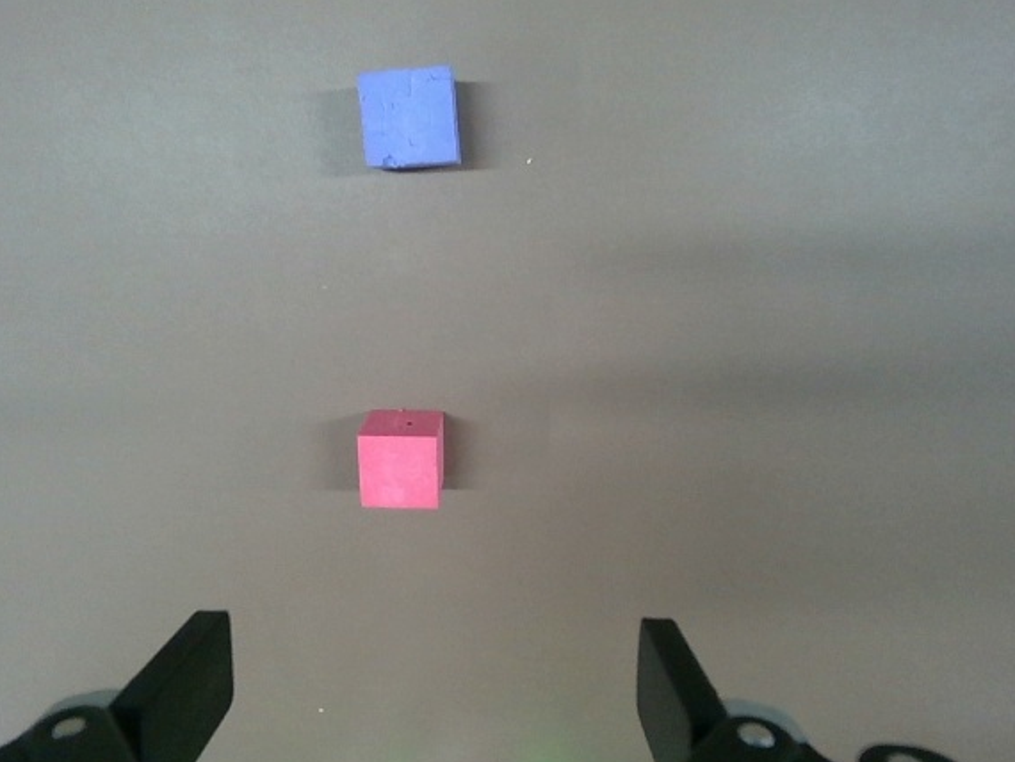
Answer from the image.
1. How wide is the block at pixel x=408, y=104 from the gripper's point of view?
0.061 m
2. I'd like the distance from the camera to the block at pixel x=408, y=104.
0.445 m
